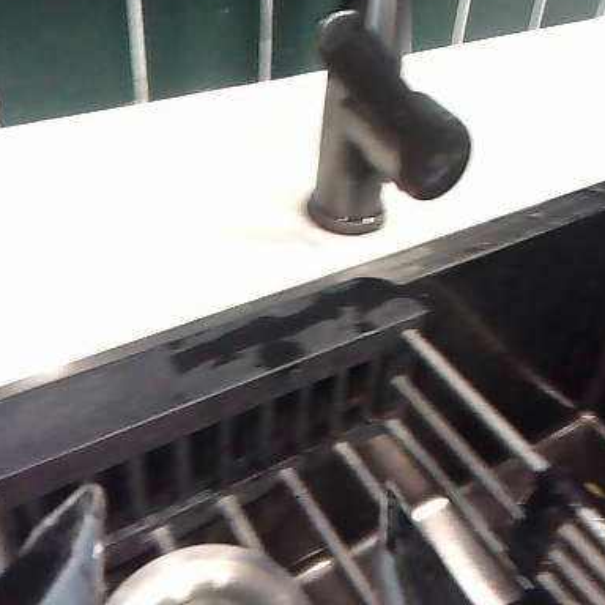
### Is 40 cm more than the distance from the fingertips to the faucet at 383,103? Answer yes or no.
yes

